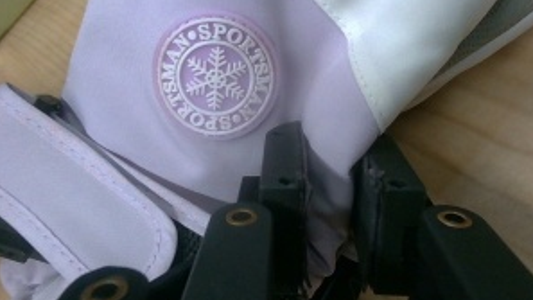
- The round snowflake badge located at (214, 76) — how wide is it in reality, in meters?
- ~0.026 meters.
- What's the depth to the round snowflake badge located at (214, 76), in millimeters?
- ~85 millimeters.
